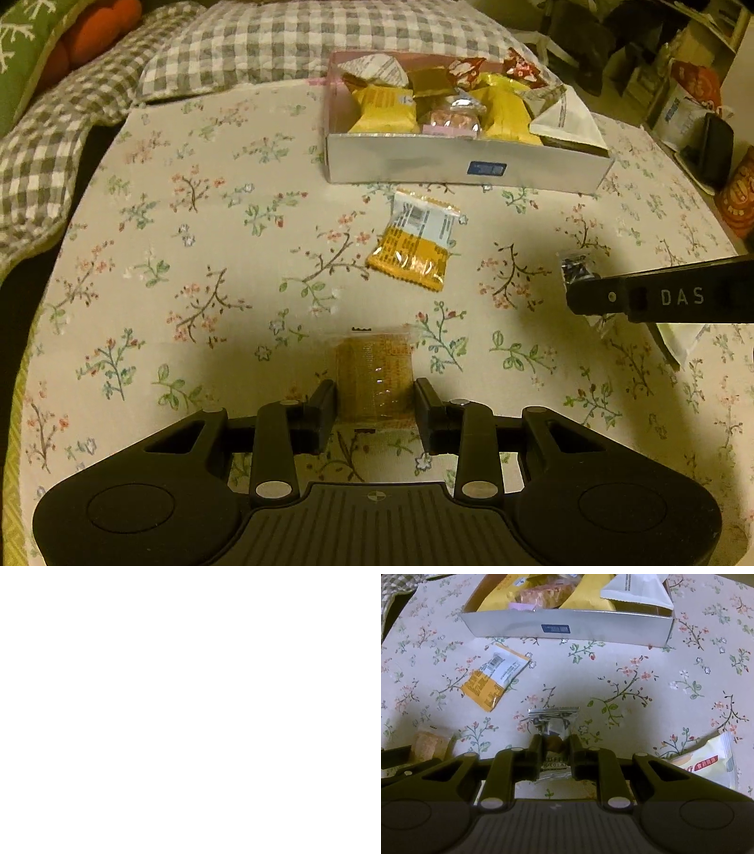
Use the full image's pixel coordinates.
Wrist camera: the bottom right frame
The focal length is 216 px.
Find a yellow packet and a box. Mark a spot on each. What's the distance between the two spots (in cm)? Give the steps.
Yellow packet: pixel (494, 679), depth: about 22.7 cm
Box: pixel (566, 627), depth: about 22.6 cm
Offset across the image: about 9.5 cm
Depth offset = 22.7 - 22.6 = 0.1 cm
Distance = sqrt(offset across the image^2 + depth offset^2) = sqrt(9.5^2 + 0.1^2) = 9.5 cm
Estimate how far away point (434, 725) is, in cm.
22.6
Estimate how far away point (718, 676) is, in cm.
19.0
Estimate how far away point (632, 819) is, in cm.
4.8
